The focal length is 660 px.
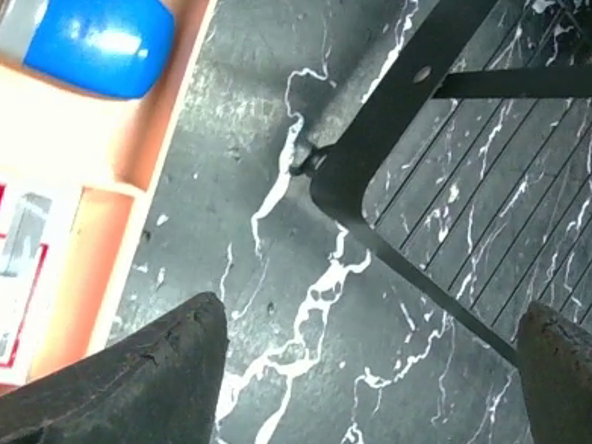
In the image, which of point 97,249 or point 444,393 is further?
point 444,393

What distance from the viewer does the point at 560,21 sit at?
33.4 centimetres

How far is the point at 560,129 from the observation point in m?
0.34

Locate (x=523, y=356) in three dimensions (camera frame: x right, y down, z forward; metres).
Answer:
(0.049, 0.029, 0.136)

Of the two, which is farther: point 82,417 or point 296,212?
point 296,212

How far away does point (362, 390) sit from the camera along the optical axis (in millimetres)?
325

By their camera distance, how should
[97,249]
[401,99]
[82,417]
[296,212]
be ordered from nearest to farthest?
[82,417] < [97,249] < [401,99] < [296,212]

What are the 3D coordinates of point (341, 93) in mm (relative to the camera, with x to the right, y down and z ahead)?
(21, -58, 295)

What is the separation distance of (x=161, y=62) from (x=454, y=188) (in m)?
0.16

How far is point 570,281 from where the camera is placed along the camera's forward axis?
0.37 metres

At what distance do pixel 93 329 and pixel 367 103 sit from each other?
0.451ft

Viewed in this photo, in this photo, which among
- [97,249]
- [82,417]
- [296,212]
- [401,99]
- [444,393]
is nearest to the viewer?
[82,417]

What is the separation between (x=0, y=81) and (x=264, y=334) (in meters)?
0.14

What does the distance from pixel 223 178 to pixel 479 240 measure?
140 mm

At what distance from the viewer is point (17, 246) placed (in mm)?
219

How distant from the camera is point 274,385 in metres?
0.31

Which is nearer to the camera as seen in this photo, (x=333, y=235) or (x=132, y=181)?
(x=132, y=181)

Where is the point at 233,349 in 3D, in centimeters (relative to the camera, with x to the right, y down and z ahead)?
(-2.7, 5.7, 29.7)

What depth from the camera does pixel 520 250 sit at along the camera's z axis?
348mm

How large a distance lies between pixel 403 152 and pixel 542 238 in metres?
0.10

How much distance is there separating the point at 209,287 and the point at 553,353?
19.4cm

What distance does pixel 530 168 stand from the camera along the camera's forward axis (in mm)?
342

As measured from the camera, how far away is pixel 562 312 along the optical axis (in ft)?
1.21
